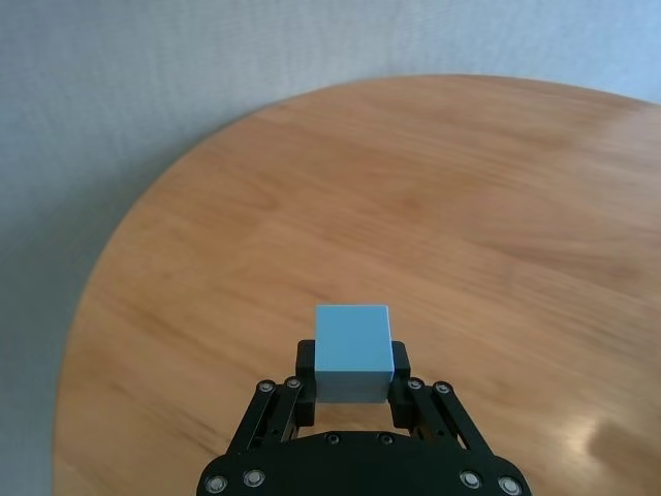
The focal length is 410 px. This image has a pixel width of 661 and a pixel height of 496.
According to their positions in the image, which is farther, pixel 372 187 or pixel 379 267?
pixel 372 187

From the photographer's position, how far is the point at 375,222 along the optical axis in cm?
29.3

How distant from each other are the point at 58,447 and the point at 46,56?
0.910 ft

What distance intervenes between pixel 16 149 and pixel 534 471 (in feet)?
1.360

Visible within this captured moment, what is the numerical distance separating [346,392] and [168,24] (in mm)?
329

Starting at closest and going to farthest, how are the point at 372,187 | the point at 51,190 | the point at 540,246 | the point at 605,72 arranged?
the point at 540,246 < the point at 372,187 < the point at 51,190 < the point at 605,72

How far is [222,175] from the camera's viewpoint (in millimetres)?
335

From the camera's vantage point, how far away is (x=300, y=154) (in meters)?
0.357

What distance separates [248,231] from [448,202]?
0.499ft

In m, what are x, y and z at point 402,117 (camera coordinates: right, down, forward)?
(0.076, -0.134, 0.403)

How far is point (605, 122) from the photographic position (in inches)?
15.56

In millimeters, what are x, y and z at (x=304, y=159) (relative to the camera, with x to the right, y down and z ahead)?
(-19, -80, 351)

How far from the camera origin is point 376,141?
373 millimetres

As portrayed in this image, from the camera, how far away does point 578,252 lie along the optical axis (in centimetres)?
27.0

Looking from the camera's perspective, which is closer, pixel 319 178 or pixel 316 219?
pixel 316 219

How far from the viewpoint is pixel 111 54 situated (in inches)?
12.67

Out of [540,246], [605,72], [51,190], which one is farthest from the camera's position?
[605,72]

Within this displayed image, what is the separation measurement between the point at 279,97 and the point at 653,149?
14.09 inches

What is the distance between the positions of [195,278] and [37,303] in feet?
0.895

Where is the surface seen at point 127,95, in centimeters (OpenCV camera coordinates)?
(-17.1, -13.5, 34.7)

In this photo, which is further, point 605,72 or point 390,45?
point 605,72

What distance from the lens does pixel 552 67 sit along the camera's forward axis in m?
0.674

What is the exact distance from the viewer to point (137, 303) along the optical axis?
0.242m
